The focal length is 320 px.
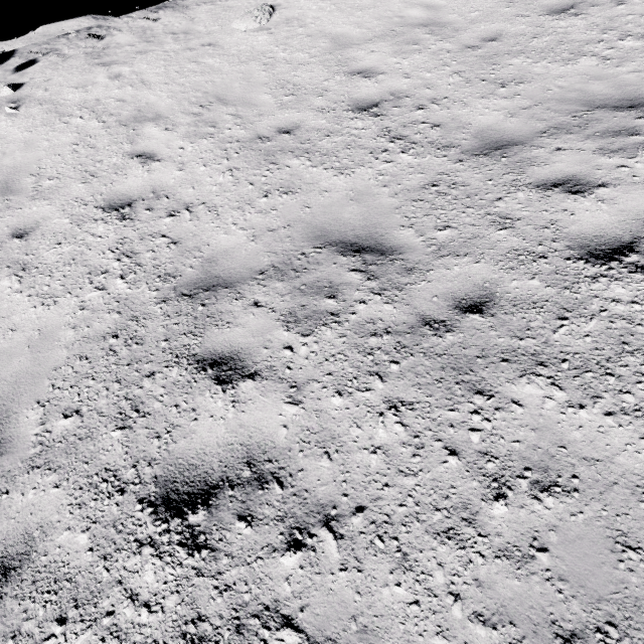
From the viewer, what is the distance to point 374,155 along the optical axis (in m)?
4.66

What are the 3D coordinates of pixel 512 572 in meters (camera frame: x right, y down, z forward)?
(1.06, 1.38, 1.78)

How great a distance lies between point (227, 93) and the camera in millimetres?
5992

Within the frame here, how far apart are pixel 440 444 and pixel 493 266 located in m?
1.85

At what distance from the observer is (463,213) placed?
3654 millimetres

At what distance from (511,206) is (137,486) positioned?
4433 mm

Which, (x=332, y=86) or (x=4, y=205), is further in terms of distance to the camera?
(x=332, y=86)

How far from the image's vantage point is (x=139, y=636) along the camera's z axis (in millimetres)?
1899

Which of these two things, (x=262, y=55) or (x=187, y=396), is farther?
(x=262, y=55)

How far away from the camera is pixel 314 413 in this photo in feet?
8.27

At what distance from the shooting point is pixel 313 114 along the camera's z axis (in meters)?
5.38

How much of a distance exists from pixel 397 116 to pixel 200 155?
10.3ft

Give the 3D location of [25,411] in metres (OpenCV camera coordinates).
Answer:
(-2.77, 0.83, 3.01)

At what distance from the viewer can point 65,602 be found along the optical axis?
2.06 meters

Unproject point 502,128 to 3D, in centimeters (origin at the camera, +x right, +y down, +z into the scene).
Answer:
(253, -271, 451)

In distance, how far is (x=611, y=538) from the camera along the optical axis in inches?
70.4

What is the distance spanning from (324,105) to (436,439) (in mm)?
5602

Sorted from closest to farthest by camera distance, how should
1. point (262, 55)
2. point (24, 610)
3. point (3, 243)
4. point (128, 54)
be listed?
point (24, 610), point (3, 243), point (262, 55), point (128, 54)

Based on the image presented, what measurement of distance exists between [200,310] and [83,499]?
1.85m

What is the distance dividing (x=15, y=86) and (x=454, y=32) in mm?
9183

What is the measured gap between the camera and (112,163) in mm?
5113

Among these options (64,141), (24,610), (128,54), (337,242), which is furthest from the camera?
(128,54)
